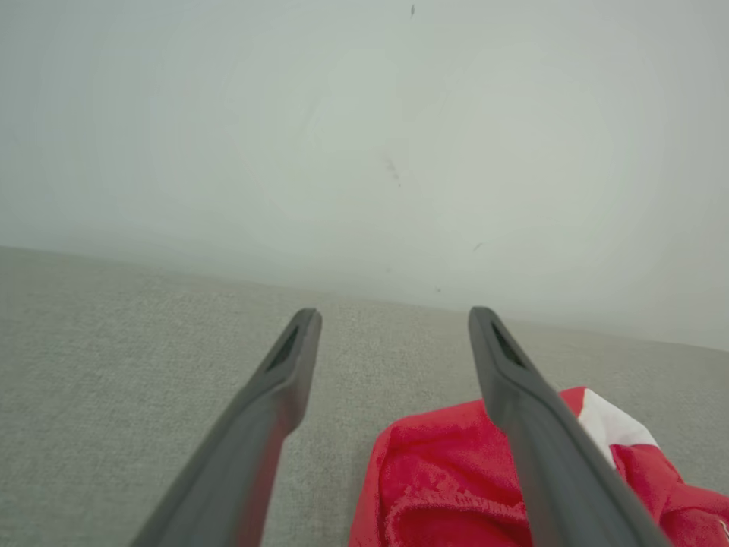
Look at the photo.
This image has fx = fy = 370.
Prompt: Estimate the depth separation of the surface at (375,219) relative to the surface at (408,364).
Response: 22.6 cm

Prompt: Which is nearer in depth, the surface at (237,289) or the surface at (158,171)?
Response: the surface at (237,289)

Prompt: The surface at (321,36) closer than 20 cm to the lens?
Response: no

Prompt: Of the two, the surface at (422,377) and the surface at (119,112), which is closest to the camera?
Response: the surface at (422,377)

